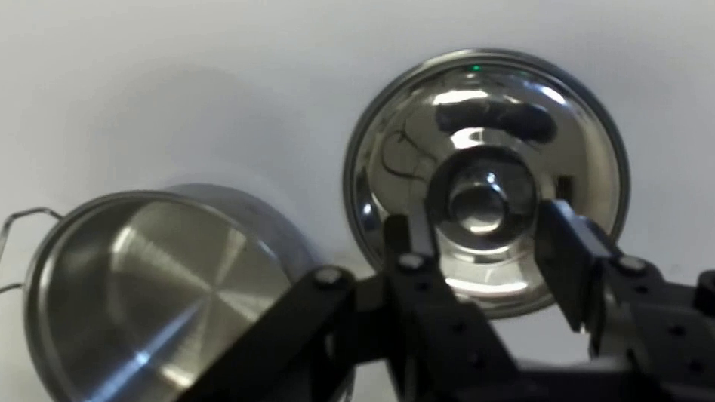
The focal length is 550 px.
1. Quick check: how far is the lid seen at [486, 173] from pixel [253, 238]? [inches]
3.0 in.
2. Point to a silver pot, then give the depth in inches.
[155, 302], 8.4 in
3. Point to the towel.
Not in frame.
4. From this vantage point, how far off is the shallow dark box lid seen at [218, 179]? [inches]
Shallow dark box lid not visible.
